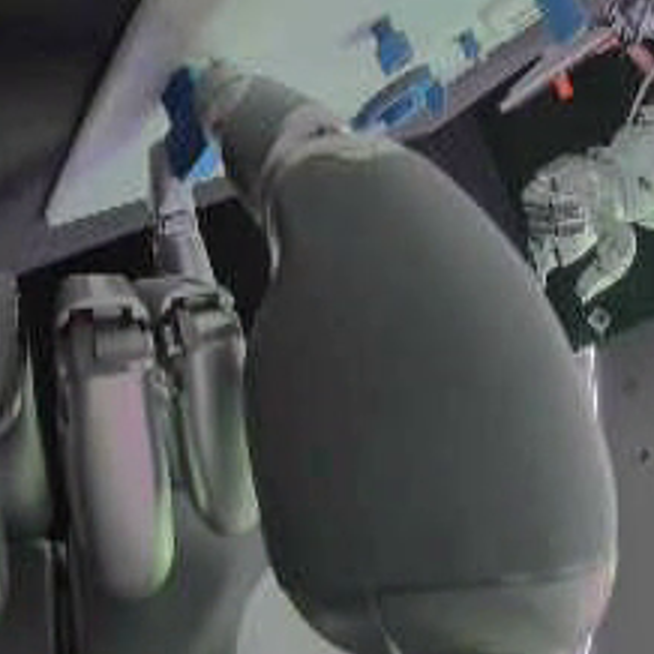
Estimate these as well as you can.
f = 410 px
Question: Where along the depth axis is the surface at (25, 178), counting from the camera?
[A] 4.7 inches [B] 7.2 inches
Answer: [A]

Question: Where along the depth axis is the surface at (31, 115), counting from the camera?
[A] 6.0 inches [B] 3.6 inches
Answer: [B]

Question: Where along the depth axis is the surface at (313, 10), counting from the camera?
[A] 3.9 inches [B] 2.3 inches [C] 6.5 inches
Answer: [A]

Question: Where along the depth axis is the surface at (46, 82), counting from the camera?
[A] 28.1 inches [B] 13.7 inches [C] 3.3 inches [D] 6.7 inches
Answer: [C]

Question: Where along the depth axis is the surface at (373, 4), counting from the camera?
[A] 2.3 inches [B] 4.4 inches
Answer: [B]

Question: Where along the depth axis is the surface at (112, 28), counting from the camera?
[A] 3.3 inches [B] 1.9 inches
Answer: [A]

